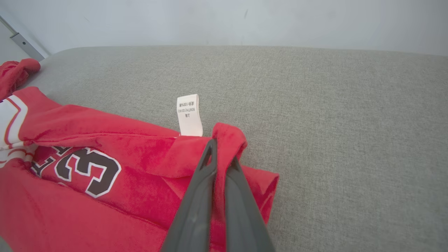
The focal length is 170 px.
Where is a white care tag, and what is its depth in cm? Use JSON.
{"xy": [187, 105], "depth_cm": 13.0}
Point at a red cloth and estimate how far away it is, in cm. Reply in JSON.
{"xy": [97, 204], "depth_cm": 14.8}
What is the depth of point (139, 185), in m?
0.15
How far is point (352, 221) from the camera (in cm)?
11.7
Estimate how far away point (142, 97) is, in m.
0.24
